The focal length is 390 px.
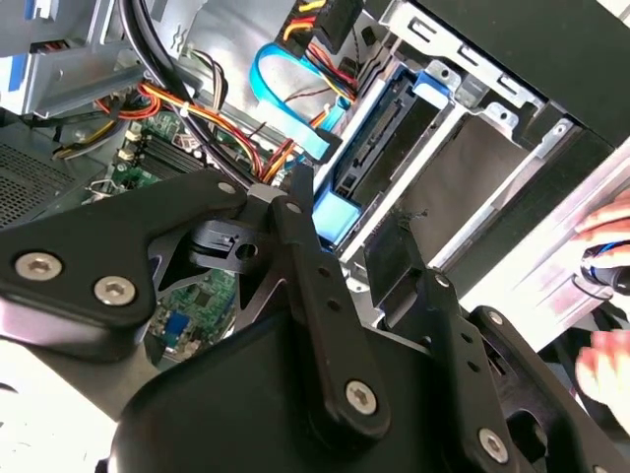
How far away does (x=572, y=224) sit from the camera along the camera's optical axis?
0.386m

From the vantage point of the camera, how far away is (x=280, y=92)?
0.339 m

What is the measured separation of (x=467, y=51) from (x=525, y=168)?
0.064 m

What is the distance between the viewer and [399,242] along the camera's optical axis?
13.9 centimetres

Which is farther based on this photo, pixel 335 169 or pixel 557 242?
pixel 557 242

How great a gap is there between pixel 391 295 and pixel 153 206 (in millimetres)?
78

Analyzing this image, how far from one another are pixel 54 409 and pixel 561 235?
0.443 meters

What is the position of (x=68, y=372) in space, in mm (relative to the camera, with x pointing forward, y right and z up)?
(60, -38, -22)

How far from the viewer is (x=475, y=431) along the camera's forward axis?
0.068 metres

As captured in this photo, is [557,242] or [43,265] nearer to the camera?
[43,265]

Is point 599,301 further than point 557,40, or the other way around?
point 599,301

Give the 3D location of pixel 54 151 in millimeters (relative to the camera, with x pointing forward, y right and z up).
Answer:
(350, -235, 75)

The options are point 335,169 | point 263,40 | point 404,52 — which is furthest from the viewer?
point 263,40

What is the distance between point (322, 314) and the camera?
0.252ft

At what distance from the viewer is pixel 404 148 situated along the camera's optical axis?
201mm

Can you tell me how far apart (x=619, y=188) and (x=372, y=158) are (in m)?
0.303

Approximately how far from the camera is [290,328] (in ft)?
0.260

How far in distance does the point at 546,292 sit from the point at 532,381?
38.9cm

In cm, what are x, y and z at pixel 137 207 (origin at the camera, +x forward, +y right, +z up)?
(8.5, -3.9, 0.6)

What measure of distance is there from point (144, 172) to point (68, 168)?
0.063 meters

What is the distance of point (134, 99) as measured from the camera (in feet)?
1.044

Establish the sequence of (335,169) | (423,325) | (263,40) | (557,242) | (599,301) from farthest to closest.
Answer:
(599,301), (557,242), (263,40), (335,169), (423,325)

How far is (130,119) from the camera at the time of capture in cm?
30.7
